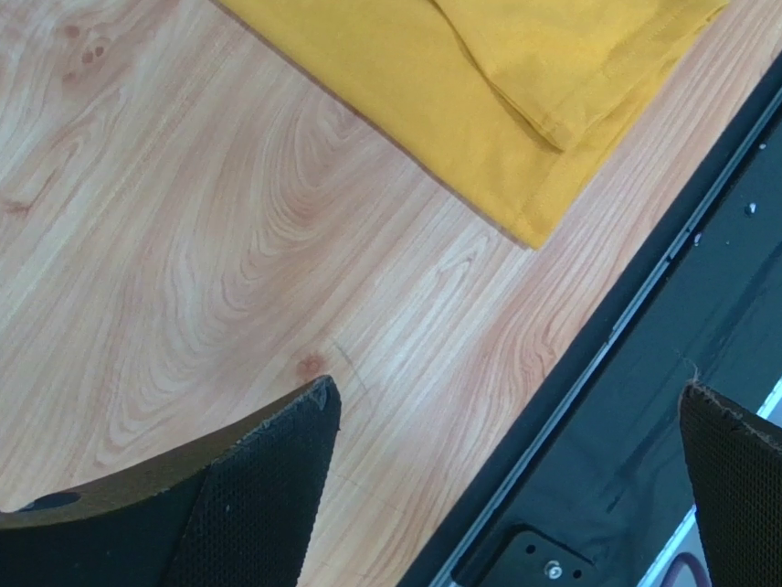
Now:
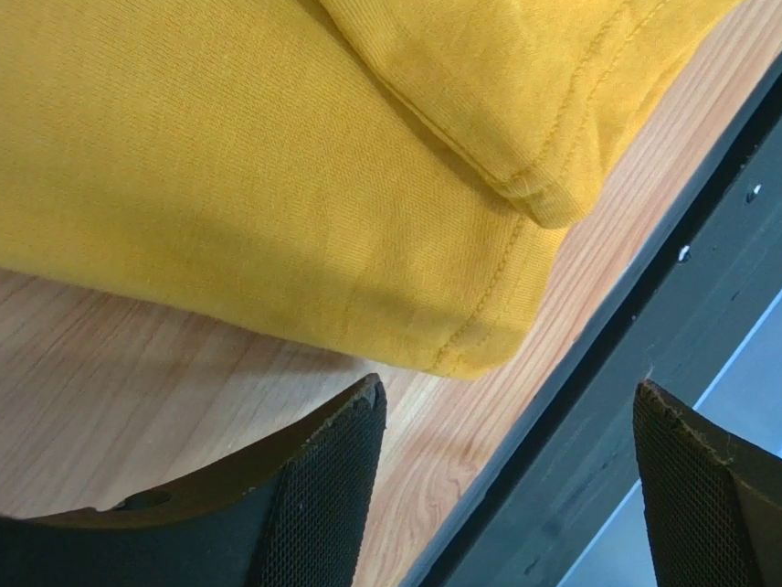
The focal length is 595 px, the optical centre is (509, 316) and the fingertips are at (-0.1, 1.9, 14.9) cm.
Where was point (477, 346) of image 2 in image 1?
[535, 216]
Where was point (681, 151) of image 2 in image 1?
[672, 163]
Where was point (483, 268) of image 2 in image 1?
[537, 173]
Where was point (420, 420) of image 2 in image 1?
[519, 279]
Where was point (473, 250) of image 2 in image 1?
[531, 162]
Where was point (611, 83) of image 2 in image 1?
[593, 96]
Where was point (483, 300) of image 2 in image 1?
[537, 188]
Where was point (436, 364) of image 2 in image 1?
[515, 221]
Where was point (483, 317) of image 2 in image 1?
[537, 198]
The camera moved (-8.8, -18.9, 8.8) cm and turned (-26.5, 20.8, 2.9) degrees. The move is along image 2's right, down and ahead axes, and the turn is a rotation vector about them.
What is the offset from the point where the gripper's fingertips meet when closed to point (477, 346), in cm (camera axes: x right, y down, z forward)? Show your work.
In image 1: (535, 216)
Lens distortion: small
With the camera's turn undone = (535, 216) rotated by (26.5, -20.8, -2.9) degrees = (272, -134)
Shift in y = -134 - 346 = -480 px
Pixels from centre = -134 - 316 = -450 px
Depth = (focal length * move down - pixels from centre * move ahead) / shift = (595 * (-18.9) - (-450) * 8.8) / (-480) = (-11245.5 - (-3960)) / (-480) = -7285.5 / (-480) = 15.2 cm
Right of the camera = (x - centre x) * depth / focal length = (477 - 509) * 15.2 / 595 = -0.8 cm
Down from the camera = (y - centre y) * depth / focal length = (346 - 316) * 15.2 / 595 = 0.8 cm
From the fingertips = (right, down, depth) - fingertips = (-0.8, 0.8, 15.2) - (-0.1, 1.9, 14.9) = (-0.7, -1.1, 0.3) cm
Between the fingers? maybe
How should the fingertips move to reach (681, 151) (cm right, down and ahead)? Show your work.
In image 1: (672, 163)
Lens distortion: small
With the camera's turn undone = (672, 163) rotated by (26.5, -20.8, -2.9) degrees = (444, -194)
Shift in y = -194 - 151 = -345 px
Pixels from centre = -194 - 316 = -510 px
Depth = (focal length * move down - pixels from centre * move ahead) / shift = (595 * (-18.9) - (-510) * 8.8) / (-345) = (-11245.5 - (-4488)) / (-345) = -6757.5 / (-345) = 19.6 cm
Right of the camera = (x - centre x) * depth / focal length = (681 - 509) * 19.6 / 595 = 5.7 cm
Down from the camera = (y - centre y) * depth / focal length = (151 - 316) * 19.6 / 595 = -5.4 cm
From the fingertips = (right, down, depth) - fingertips = (5.7, -5.4, 19.6) - (-0.1, 1.9, 14.9) = (5.8, -7.3, 4.7) cm
Between the fingers? no
